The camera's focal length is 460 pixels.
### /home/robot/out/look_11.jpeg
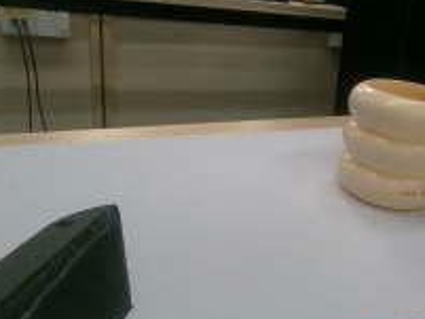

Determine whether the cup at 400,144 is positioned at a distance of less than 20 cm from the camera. no
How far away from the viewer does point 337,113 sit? 160.1 cm
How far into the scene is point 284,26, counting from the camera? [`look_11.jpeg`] 133.5 cm
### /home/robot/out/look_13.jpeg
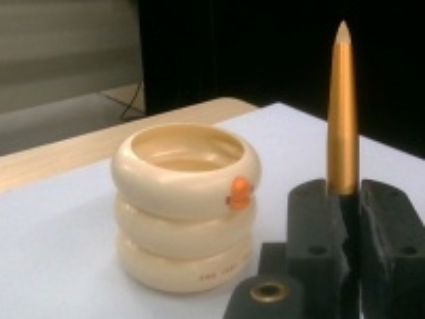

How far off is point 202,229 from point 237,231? 2.7 cm
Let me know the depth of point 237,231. 31.6 cm
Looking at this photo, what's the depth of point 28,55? 160.8 cm
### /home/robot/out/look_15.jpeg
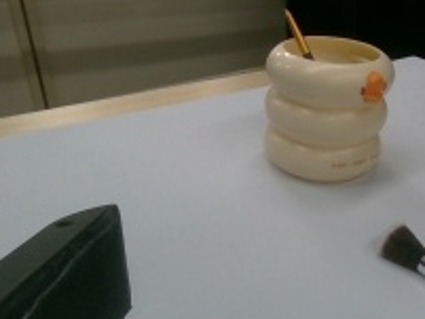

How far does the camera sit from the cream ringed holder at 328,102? 32.9 cm
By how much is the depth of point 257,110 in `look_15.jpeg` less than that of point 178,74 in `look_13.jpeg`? 106.3 cm
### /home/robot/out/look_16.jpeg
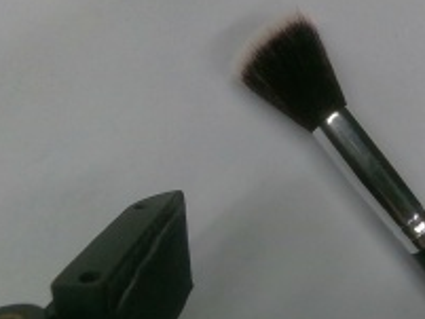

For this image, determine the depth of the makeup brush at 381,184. 12.2 cm
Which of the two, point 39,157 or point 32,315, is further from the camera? point 39,157
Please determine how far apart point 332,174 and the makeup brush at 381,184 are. 1.5 cm
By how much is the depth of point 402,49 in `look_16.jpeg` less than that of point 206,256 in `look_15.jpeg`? 15.3 cm
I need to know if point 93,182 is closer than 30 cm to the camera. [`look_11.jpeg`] no
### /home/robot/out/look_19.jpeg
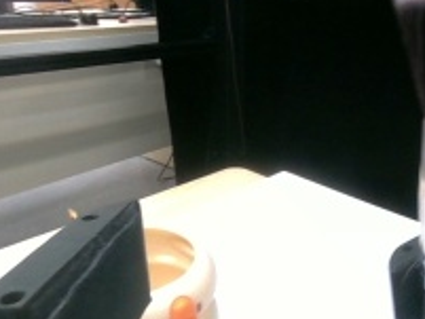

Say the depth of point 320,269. 43.3 cm
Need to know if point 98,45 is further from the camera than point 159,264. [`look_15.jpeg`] yes
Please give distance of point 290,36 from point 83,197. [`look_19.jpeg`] 103.7 cm
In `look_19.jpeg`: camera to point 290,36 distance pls 140.0 cm
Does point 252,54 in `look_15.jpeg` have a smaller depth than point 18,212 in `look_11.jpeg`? no
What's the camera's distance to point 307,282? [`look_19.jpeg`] 41.5 cm
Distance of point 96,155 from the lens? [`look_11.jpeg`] 44.7 cm
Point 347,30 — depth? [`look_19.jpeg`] 118.5 cm
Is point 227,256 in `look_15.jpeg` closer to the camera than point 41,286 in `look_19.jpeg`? no
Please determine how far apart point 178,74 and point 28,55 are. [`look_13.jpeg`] 47.4 cm
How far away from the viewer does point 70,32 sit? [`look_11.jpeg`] 149.8 cm
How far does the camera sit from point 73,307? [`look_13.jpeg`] 32.0 cm
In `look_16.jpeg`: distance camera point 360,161 12.4 cm
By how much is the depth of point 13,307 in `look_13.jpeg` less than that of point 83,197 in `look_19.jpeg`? 159.1 cm
